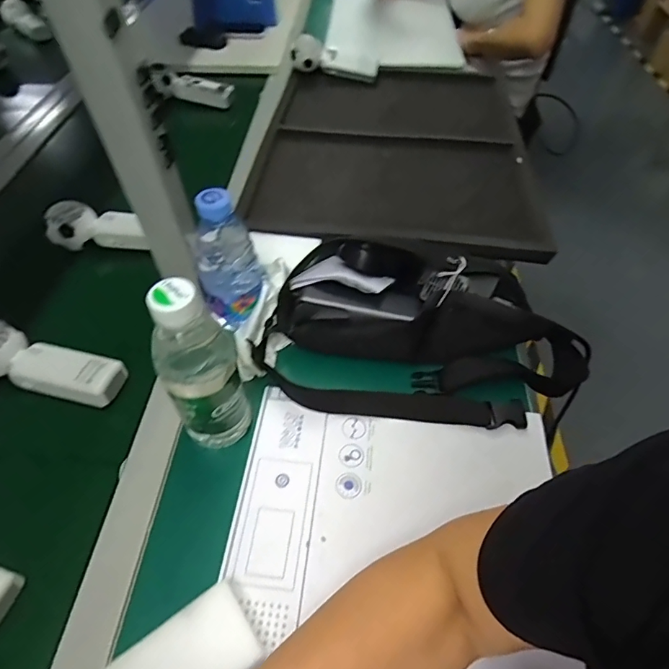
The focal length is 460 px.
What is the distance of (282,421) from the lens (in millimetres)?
457

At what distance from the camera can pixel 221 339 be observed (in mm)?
528

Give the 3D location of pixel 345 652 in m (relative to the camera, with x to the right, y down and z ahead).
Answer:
(0.006, 0.165, 0.238)

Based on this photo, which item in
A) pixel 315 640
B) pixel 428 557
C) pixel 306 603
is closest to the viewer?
pixel 315 640

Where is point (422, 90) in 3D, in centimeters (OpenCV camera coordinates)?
(16.9, -47.0, 88.5)

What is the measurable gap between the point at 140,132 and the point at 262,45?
2.821 feet

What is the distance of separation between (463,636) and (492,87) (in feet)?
2.96

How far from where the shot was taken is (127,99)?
13.61 inches

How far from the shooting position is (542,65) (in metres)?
1.10

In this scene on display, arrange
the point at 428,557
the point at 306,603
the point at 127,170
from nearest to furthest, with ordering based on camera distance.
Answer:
the point at 428,557 < the point at 306,603 < the point at 127,170

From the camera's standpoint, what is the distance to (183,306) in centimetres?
30.8

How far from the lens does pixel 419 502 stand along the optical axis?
0.41m

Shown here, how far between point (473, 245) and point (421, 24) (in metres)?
0.90

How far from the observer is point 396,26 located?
119.8cm

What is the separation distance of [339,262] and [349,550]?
0.916 feet

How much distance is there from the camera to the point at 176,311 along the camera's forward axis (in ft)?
1.01

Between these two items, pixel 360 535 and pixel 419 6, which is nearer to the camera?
pixel 360 535

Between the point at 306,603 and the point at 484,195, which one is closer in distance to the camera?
the point at 306,603

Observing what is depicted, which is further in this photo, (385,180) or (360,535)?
(385,180)

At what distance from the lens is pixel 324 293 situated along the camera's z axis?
1.576 feet

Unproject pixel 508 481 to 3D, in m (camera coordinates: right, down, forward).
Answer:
(0.157, 0.133, 0.415)

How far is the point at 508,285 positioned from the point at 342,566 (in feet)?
1.06

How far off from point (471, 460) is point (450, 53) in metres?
0.98
